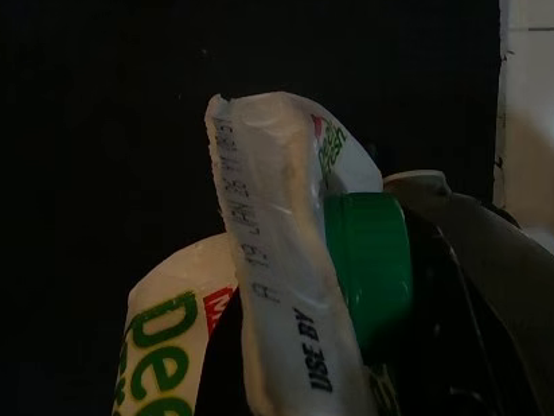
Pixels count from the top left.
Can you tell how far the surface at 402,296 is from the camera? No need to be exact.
8 cm
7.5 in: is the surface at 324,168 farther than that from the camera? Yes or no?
no
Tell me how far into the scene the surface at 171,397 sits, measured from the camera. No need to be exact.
13 cm
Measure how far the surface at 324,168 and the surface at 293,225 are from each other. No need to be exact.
2 cm
